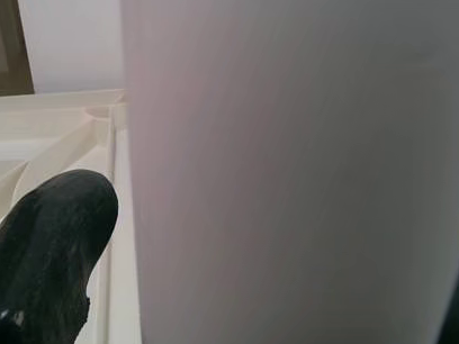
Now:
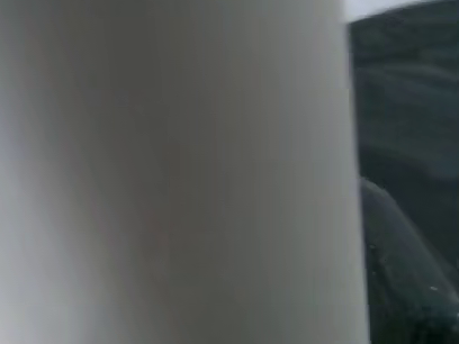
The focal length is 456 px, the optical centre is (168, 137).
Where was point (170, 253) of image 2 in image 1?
[409, 156]
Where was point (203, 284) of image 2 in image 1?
[419, 197]
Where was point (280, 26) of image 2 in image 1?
out of view
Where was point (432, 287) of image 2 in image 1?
on the gripper
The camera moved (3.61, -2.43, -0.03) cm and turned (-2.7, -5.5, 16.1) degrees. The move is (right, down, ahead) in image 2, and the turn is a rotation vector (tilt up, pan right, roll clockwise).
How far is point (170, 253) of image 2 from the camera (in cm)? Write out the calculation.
In image 1: (409, 156)
Lens distortion: small
Corrected for the turn = (409, 156) rotated by (2.7, 5.5, -16.1) degrees = (461, 57)
Parallax in x = 461 − 170 = 291 px
Pixels from centre = 461 − 168 = 293 px
Depth = (focal length × move right − pixels from centre × move ahead) ÷ parallax = (456 × 3.61 − 293 × (-0.03)) ÷ 291 = (1646.16 − (-8.79)) ÷ 291 = 1654.95 ÷ 291 = 5.7 cm
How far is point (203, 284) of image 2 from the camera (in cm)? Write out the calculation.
In image 1: (419, 197)
Lens distortion: small
Corrected for the turn = (419, 197) rotated by (2.7, 5.5, -16.1) degrees = (483, 96)
Parallax in x = 483 − 203 = 280 px
Pixels from centre = 483 − 168 = 315 px
Depth = (focal length × move right − pixels from centre × move ahead) ÷ parallax = (456 × 3.61 − 315 × (-0.03)) ÷ 280 = (1646.16 − (-9.45)) ÷ 280 = 1655.61 ÷ 280 = 5.9 cm
